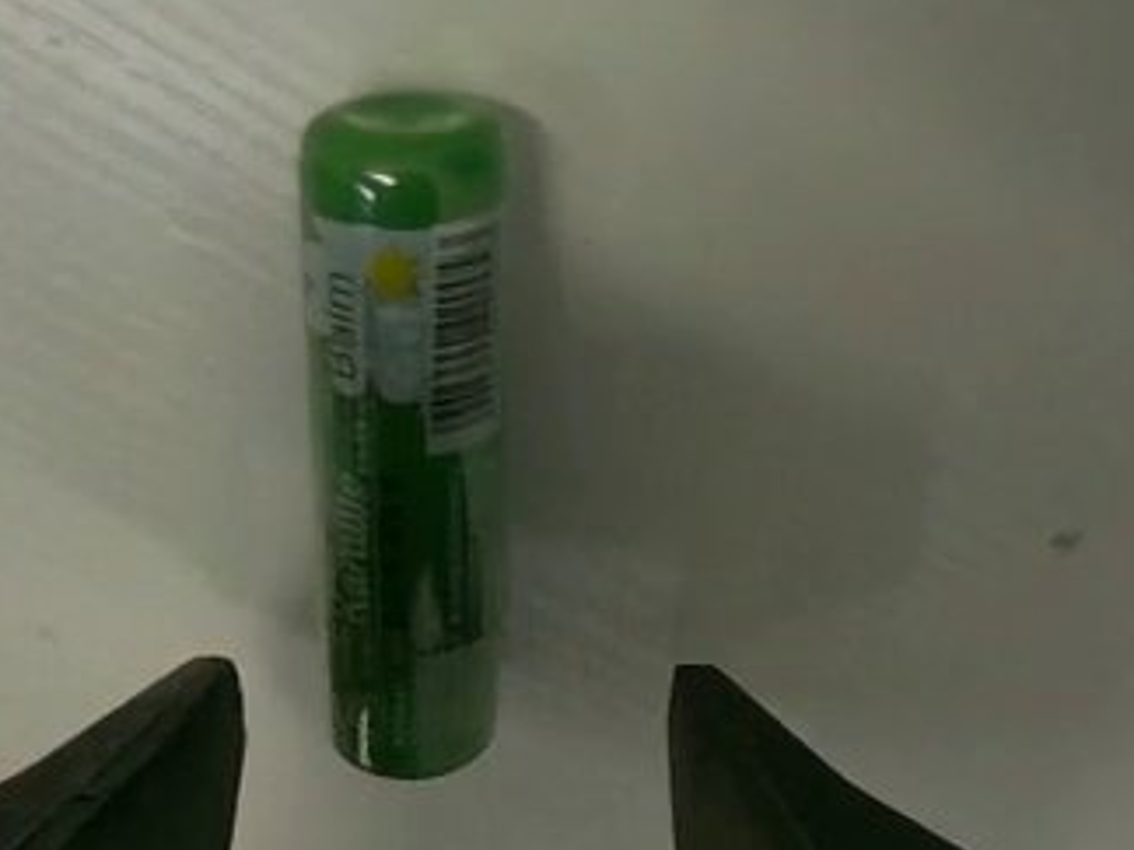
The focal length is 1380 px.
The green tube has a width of 0.017 m.
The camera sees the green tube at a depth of 0.112 m.
